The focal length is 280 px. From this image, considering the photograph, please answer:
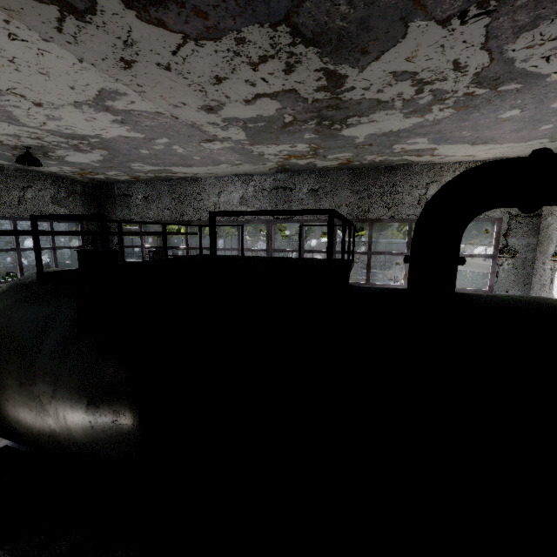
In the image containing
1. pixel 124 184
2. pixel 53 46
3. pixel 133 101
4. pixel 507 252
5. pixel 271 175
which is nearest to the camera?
pixel 53 46

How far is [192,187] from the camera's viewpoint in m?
12.3

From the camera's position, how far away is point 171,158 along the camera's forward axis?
905cm

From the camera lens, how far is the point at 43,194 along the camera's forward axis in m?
11.6

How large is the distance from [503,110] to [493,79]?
1.50 metres

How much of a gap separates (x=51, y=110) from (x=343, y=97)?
18.7 ft

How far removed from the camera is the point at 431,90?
464 centimetres

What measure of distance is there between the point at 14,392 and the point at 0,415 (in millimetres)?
634

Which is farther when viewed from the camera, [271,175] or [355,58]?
[271,175]

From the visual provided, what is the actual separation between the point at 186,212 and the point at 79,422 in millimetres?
10161

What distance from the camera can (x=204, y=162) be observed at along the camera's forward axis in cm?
946

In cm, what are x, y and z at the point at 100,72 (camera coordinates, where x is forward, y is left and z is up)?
(420, 269, 311)

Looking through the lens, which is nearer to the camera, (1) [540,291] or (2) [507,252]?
(1) [540,291]

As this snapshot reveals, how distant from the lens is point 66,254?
3544 centimetres

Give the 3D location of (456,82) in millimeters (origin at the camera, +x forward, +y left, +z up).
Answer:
(4395, -2808, 3097)

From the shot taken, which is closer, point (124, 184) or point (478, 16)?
point (478, 16)

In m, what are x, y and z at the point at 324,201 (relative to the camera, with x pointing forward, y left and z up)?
(10.61, -1.74, 2.93)

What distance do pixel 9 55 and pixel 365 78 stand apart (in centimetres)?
506

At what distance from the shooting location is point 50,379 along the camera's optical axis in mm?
3959

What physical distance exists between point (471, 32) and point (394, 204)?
6813mm

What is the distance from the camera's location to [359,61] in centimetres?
388

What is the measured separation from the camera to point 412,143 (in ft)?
24.1

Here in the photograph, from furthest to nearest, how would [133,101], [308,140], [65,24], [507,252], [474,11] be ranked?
[507,252] → [308,140] → [133,101] → [65,24] → [474,11]
